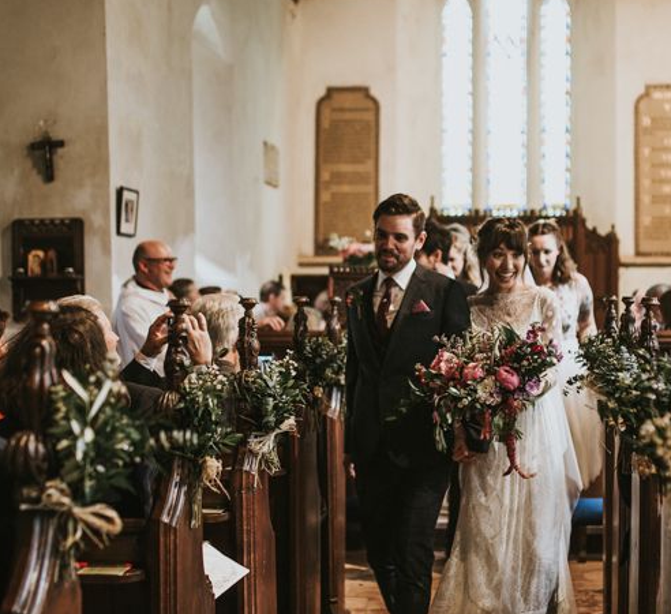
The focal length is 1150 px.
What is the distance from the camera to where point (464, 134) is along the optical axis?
14415mm

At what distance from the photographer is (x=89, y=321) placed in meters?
2.80

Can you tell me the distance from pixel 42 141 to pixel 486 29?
765cm

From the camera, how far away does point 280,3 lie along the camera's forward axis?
13.5m

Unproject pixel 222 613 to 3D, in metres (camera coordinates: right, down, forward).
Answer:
(-0.32, 0.87, 3.29)

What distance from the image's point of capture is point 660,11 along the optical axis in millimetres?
13545

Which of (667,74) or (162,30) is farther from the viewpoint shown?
(667,74)

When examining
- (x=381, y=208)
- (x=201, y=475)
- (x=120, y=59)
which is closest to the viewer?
(x=201, y=475)

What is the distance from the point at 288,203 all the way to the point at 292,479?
32.6 ft

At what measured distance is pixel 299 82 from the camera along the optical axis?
14.1 m

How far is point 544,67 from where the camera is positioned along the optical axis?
46.7ft

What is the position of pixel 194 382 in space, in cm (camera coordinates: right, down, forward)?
(-34, 18, 283)

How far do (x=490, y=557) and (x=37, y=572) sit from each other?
2.28 metres

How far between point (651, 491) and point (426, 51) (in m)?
11.8

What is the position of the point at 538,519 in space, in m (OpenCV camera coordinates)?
(0.71, 0.74, 4.00)

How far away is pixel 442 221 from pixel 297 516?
956 centimetres

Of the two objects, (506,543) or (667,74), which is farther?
(667,74)

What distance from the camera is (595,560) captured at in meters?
5.98

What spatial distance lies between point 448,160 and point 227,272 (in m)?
3.99

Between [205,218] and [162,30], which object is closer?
[162,30]

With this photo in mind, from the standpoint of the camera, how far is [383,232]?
12.8ft

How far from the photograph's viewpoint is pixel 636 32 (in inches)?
534

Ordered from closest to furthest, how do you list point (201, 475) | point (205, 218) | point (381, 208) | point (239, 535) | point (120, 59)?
point (201, 475) < point (239, 535) < point (381, 208) < point (120, 59) < point (205, 218)
